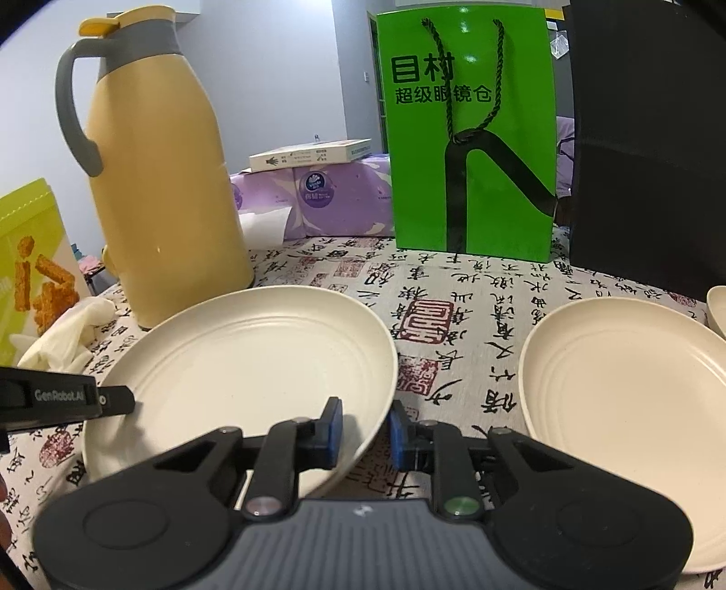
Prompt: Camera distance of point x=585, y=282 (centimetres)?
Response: 28.1 cm

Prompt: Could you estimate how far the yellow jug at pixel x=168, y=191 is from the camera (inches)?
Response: 8.9 in

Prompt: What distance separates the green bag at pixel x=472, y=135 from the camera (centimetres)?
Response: 28.0 cm

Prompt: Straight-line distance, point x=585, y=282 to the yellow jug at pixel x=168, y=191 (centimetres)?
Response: 38.9 cm

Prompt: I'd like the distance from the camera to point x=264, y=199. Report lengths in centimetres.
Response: 41.6 cm

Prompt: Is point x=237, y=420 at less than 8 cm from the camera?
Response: no

